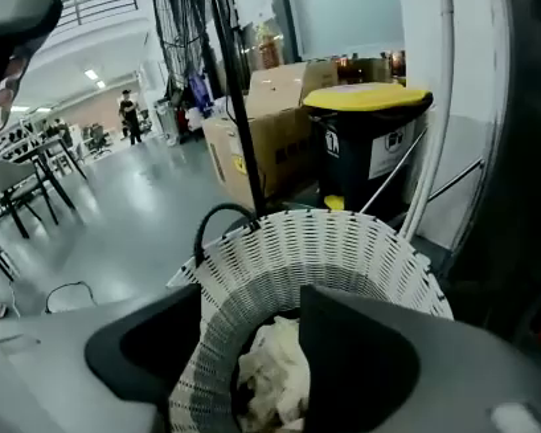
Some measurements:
please estimate depth for the surface at (118, 191)
5.5 ft.

how far away is the surface at (197, 115) from the camera in this shot
7.7 ft.

What depth does the camera see the basket seen at (285, 261) at?
1.4 ft.

what is distance of the surface at (323, 84) to the camera
3.0 ft.

camera to the surface at (184, 94) distance pls
7.5 ft.

